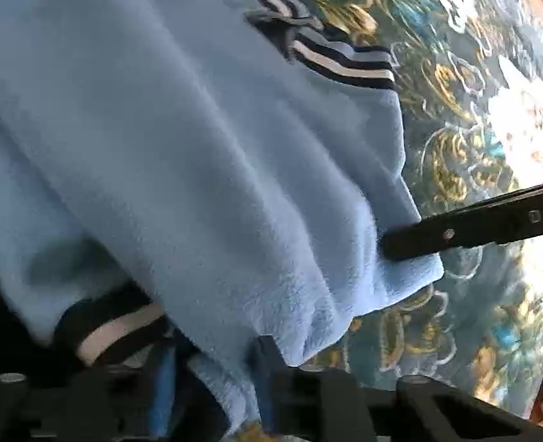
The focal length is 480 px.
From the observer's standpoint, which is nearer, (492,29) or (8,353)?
(8,353)

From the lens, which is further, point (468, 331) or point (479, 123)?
point (479, 123)

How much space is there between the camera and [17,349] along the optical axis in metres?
0.166

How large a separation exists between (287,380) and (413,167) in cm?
27.2

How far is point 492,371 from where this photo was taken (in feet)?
1.080

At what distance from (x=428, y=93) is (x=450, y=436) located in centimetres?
37.3

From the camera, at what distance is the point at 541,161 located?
0.486 metres

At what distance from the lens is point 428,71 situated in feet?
1.357

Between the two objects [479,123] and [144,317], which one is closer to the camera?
[144,317]

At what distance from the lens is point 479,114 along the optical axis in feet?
1.437

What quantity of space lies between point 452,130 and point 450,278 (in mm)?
141

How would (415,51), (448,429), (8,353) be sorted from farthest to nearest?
(415,51)
(8,353)
(448,429)

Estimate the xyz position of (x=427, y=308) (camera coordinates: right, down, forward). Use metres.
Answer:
(0.105, 0.057, 0.308)

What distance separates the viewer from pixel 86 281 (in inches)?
6.95

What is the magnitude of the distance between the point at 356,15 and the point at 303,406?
36.8 centimetres

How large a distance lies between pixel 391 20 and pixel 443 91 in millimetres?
81

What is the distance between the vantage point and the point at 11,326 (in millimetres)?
168

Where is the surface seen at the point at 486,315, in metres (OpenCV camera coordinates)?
(0.166, 0.071, 0.342)

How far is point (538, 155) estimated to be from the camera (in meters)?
0.486

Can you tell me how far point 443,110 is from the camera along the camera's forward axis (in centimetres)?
40.1

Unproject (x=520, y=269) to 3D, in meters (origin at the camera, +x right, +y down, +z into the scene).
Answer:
(0.223, 0.041, 0.390)

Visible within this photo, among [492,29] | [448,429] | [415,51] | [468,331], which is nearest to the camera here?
[448,429]

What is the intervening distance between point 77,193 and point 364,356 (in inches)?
7.15
